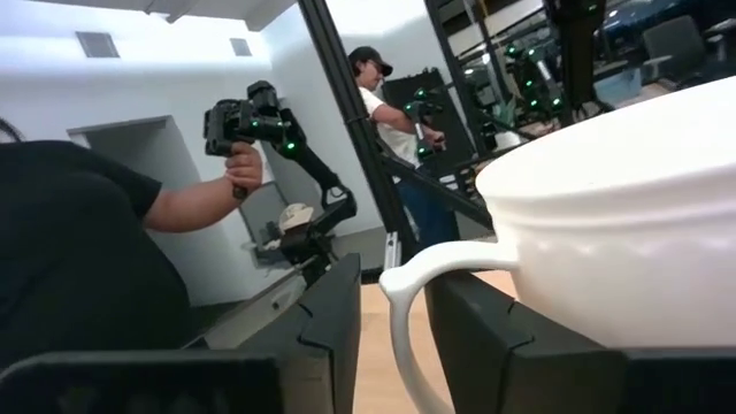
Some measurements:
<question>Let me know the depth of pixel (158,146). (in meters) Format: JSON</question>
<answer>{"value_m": 4.161}</answer>
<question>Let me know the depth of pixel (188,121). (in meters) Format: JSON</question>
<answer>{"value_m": 4.211}</answer>
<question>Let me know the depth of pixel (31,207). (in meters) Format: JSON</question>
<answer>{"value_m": 0.567}</answer>
